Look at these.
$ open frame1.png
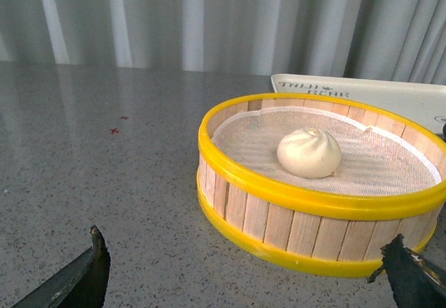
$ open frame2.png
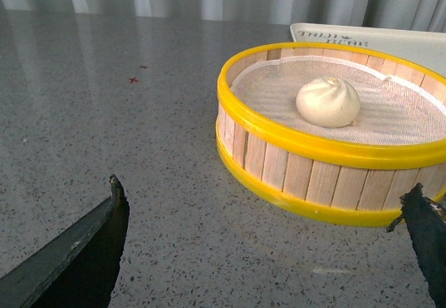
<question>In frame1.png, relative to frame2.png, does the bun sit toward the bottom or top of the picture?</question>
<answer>Bottom.</answer>
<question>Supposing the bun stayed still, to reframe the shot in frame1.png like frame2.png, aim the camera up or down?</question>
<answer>Down.</answer>
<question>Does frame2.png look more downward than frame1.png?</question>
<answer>Yes.</answer>
